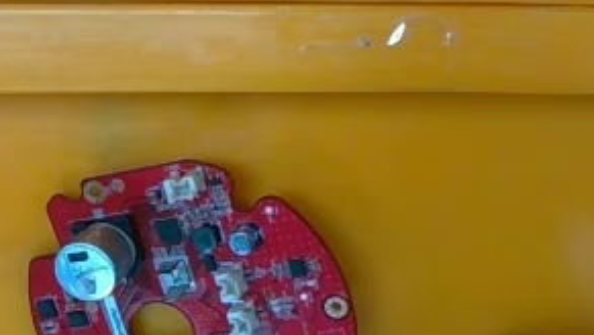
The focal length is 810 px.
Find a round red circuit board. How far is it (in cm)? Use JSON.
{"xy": [270, 327], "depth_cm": 21.6}
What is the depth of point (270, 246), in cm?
20.8
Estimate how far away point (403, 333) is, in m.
0.235
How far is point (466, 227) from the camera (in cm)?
22.3
